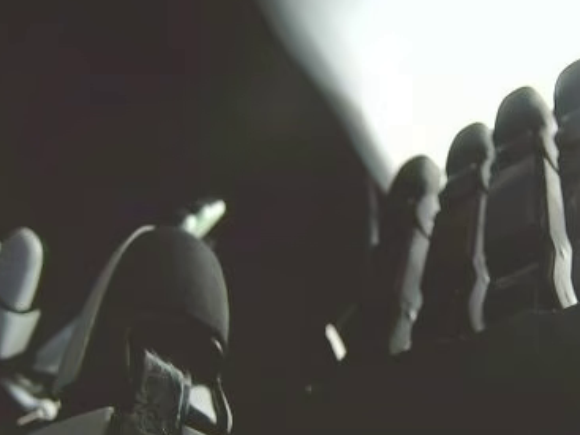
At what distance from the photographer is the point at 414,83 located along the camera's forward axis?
0.597 metres

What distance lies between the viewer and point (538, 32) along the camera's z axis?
1.484ft

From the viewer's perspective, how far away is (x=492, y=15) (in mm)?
477

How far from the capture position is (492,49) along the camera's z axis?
498mm

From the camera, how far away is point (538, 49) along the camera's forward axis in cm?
46.0

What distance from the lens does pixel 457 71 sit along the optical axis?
0.543 meters
